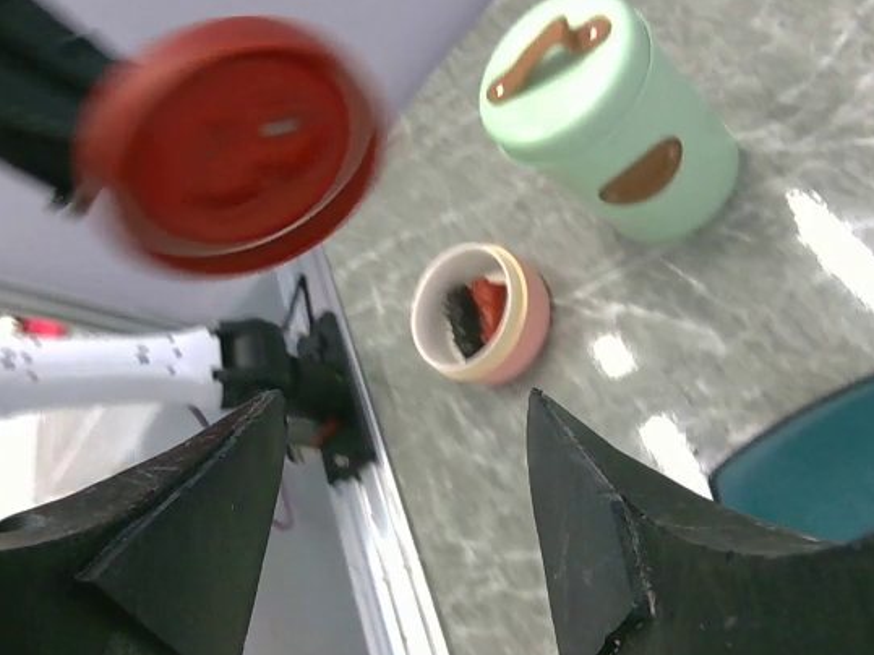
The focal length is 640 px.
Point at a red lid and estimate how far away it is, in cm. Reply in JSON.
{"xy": [231, 141], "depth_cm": 23.6}
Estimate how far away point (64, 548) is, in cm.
6.3
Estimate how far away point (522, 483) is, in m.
0.511
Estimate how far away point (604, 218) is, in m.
0.469
